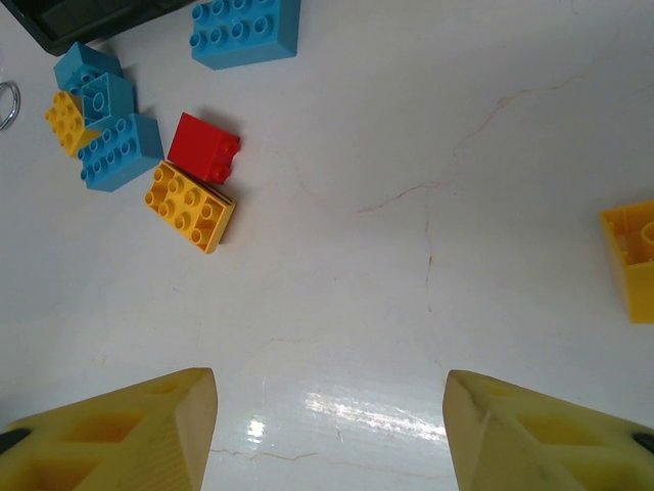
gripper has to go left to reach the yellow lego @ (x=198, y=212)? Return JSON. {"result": true}
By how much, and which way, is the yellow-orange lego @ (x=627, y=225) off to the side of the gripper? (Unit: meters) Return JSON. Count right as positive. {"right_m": 0.106}
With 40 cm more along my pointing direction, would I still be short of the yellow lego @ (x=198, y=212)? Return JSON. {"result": false}
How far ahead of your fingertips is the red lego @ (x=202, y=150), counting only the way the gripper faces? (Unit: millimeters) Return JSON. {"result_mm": 169}
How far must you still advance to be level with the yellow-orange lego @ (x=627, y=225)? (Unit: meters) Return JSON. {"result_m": 0.062}
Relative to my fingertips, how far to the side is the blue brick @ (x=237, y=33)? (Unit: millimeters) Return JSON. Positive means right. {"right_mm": -52}
